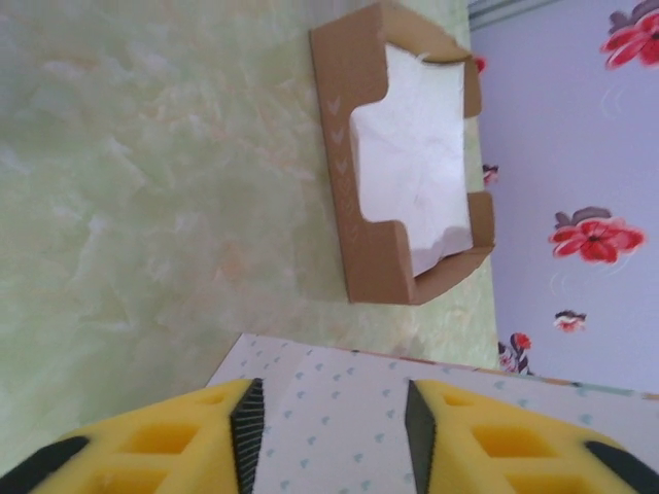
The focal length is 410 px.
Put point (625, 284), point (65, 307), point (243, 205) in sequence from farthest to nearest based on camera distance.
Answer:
point (625, 284) > point (243, 205) > point (65, 307)

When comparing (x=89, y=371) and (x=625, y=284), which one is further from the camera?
(x=625, y=284)

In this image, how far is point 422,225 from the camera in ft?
1.248

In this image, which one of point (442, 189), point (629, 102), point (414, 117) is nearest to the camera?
point (414, 117)

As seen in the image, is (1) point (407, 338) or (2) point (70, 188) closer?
(2) point (70, 188)

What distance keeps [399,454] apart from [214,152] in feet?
0.562

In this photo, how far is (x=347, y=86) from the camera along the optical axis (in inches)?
10.94

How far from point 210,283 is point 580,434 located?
7.24 inches

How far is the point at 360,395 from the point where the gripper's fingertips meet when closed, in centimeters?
8.1

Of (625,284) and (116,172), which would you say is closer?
(116,172)

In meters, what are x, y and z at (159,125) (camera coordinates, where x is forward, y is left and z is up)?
(0.195, 0.083, 0.059)

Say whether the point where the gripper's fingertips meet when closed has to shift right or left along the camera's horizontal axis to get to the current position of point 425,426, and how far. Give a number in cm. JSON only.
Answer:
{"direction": "right", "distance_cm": 1.7}

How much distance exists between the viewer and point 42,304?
0.505 ft

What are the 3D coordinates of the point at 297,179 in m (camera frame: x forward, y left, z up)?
(0.273, 0.022, 0.045)

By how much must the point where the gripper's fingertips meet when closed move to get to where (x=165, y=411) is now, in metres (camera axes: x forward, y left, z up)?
(-0.023, 0.031, 0.000)

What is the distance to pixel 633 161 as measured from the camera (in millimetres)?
559

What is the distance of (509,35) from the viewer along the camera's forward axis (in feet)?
2.016

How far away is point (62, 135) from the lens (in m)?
0.161

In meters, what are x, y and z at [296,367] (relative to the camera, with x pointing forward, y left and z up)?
(0.196, 0.016, -0.059)

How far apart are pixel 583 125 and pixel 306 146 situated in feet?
1.645

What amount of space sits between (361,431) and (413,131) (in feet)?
0.943

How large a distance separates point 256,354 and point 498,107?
1.965ft

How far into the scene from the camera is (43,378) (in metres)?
0.153

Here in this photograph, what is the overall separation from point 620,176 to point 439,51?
1.192ft

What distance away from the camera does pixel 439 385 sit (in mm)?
84

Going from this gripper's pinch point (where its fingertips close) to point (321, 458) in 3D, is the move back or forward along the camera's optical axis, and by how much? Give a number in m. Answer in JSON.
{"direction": "forward", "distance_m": 0.058}

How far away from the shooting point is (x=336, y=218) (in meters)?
0.307
